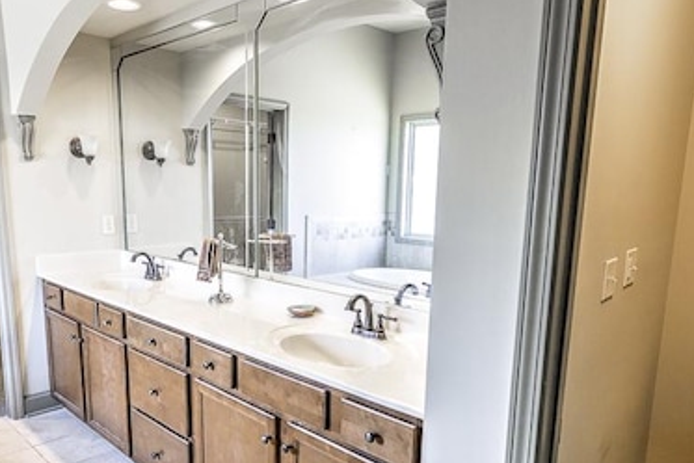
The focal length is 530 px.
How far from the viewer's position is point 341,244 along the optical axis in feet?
7.56

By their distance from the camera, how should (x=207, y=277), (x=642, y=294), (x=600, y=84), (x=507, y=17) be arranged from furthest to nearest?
(x=207, y=277) > (x=642, y=294) > (x=600, y=84) > (x=507, y=17)

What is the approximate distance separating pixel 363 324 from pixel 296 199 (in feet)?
2.46

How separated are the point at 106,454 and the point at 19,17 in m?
2.28

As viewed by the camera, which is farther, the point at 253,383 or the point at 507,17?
the point at 253,383

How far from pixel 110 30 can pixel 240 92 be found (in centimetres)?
118

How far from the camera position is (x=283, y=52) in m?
2.42

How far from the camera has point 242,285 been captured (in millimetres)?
2612

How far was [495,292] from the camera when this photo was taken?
116 cm

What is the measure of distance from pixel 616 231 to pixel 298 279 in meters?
1.26

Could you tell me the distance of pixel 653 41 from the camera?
5.88ft

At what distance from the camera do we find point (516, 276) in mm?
1129

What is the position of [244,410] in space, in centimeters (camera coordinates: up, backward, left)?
(-62, -177, 36)

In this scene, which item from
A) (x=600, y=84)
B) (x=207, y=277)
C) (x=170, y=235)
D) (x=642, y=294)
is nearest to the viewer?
(x=600, y=84)

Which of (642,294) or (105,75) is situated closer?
(642,294)

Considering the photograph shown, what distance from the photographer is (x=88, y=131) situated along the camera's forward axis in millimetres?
3157

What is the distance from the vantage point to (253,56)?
8.23 feet

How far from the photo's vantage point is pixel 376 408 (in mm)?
1402

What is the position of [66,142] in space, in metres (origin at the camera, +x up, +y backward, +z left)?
(0.54, -3.06, 1.70)

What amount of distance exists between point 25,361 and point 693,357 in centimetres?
344

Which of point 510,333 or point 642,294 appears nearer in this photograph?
point 510,333

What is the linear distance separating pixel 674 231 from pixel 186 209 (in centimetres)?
236

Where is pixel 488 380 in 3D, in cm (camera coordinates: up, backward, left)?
(-33, -118, -30)
